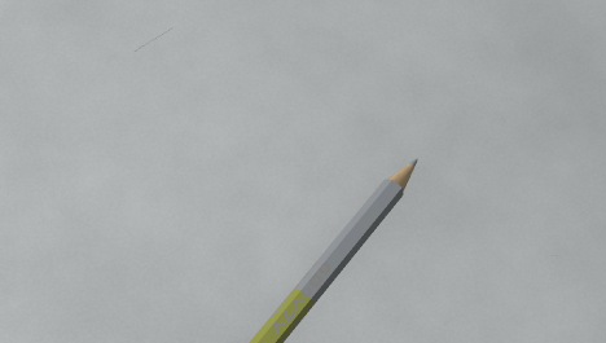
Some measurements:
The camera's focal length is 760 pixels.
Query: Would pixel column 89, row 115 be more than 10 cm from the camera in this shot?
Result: Yes
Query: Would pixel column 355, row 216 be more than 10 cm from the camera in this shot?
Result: Yes
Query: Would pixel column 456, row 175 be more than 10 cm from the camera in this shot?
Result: Yes
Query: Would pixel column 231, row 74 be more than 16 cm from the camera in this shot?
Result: Yes
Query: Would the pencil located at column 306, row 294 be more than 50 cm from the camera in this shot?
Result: No
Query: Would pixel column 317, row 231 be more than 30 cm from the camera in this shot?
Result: No
